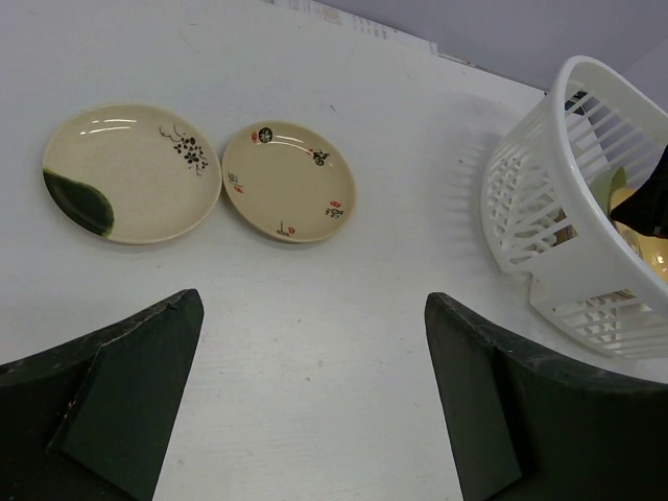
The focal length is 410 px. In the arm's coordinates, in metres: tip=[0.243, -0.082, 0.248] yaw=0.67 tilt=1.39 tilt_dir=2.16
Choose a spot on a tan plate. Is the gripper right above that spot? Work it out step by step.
Tan plate: pixel (288, 182)
Going straight down, the gripper lands at: (203, 395)
Offset right in the image ≈ 0.058 m
Offset up in the image ≈ 0.230 m
Image right, in the arm's axes = (cos(yaw), sin(yaw)) = (cos(0.67), sin(0.67)) = (0.784, 0.621)
Image up, in the arm's axes = (-sin(yaw), cos(yaw)) = (-0.621, 0.784)
Move = offset right × image right + offset up × image up = 0.058 × (0.784, 0.621) + 0.230 × (-0.621, 0.784) = (-0.097, 0.216) m
Target = tip + move = (0.243, -0.082) + (-0.097, 0.216) = (0.146, 0.134) m
Distance to move = √((-0.097)² + 0.216²) = 0.237 m
Lined up (within 0.02 m)? 0.237 ≥ 0.02, so no
